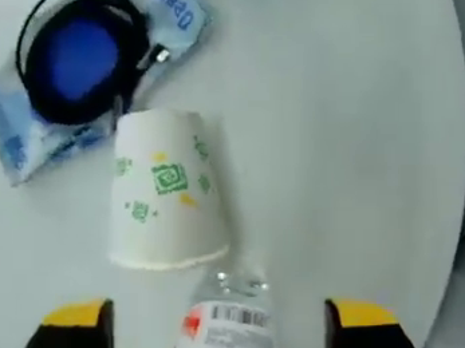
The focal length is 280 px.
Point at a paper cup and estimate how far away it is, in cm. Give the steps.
Location: (168, 206)
Opposite edges: (170, 110), (170, 269)
Span in the image = 269 - 110 = 159 px
Physical span ≈ 8.3 cm
Depth = focal length · physical span / span in the image = 280 · 8.3 / 159 = 14.6 cm
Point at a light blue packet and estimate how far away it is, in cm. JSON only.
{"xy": [23, 139], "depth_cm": 19.7}
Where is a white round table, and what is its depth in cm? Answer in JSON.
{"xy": [353, 66], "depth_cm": 17.4}
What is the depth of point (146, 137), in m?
0.143
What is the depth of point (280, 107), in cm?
18.5
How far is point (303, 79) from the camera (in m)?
0.180
